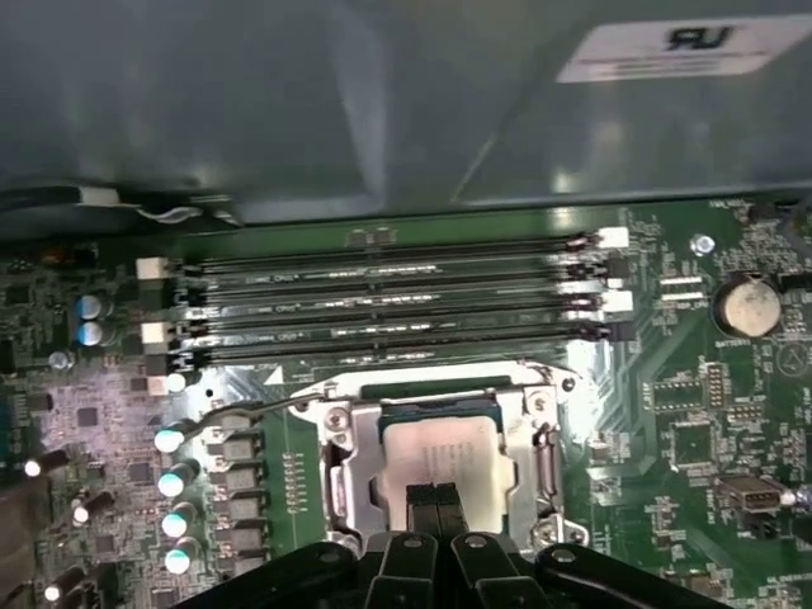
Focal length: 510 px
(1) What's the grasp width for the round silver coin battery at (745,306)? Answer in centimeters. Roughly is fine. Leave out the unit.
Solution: 2
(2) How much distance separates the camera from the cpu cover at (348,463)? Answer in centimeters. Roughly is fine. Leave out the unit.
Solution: 17
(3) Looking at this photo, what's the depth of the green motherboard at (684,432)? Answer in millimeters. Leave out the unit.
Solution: 181
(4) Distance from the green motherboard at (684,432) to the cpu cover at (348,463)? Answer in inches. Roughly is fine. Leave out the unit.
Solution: 5
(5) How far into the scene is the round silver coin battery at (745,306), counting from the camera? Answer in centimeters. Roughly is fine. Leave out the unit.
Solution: 17
